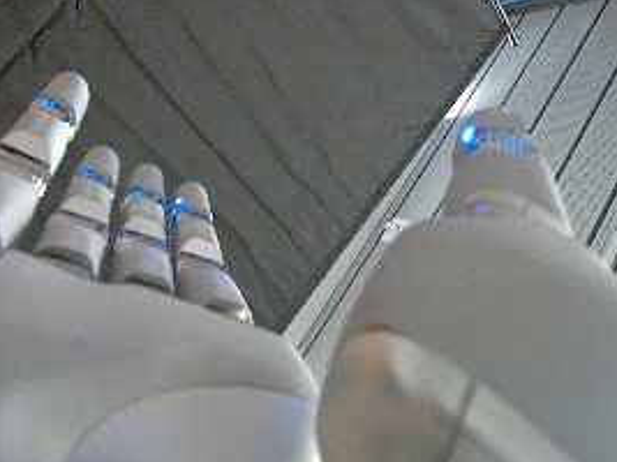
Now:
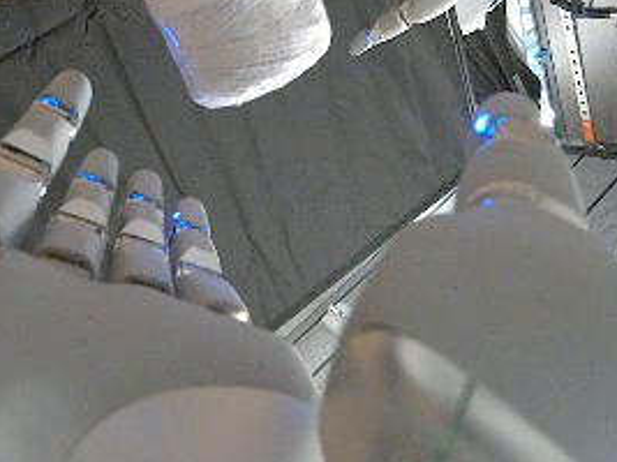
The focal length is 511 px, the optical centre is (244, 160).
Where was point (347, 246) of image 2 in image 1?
[389, 154]
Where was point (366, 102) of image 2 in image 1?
[373, 4]
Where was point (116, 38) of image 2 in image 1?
[109, 13]
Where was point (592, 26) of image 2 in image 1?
out of view
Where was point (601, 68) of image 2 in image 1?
out of view
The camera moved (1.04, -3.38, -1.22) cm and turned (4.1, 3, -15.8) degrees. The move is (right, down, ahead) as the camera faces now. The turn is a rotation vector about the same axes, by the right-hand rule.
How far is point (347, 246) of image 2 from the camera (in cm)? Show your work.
Match in image 1: (389, 154)
Lens distortion: small, but non-square pixels can throw off triangulation
Estimated depth ≈ 126.1 cm
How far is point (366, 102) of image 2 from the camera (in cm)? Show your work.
Match in image 1: (373, 4)
Lens distortion: small, but non-square pixels can throw off triangulation
Estimated depth ≈ 118.7 cm
